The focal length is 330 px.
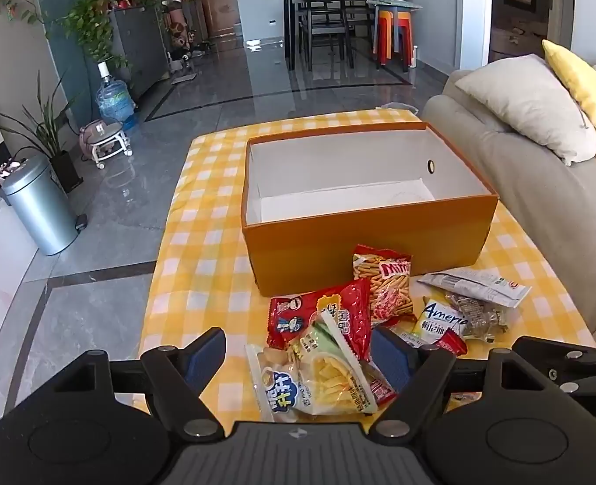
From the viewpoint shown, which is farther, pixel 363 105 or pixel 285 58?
pixel 285 58

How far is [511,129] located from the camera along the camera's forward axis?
72.4 centimetres

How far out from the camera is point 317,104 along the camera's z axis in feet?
6.67

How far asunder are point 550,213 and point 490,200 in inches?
14.08

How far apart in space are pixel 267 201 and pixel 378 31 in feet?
8.76

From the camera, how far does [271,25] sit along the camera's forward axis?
3.92 m

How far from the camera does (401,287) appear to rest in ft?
1.07

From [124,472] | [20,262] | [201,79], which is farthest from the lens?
[201,79]

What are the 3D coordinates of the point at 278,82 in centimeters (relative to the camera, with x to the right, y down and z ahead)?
(-16.6, -134.3, 252.0)

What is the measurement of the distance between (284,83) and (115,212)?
176.7 cm

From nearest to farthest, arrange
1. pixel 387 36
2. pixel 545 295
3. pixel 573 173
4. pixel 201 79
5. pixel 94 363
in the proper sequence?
pixel 94 363 → pixel 545 295 → pixel 573 173 → pixel 387 36 → pixel 201 79

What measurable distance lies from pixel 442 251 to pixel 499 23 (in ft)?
12.65

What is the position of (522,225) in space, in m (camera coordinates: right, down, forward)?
(0.484, -0.041, 0.586)

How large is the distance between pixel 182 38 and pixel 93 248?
4344mm

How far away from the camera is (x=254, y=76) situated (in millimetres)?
2765

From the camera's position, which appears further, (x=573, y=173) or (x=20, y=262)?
(x=20, y=262)

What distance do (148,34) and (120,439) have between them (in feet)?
11.92

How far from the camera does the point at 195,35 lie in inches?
174.61

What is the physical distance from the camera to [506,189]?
0.64 meters

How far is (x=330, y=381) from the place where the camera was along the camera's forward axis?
0.27 meters

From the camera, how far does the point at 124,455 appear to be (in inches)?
1.79

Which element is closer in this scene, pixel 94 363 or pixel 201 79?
pixel 94 363

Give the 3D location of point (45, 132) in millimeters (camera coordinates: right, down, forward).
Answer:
(-1400, -626, 1341)
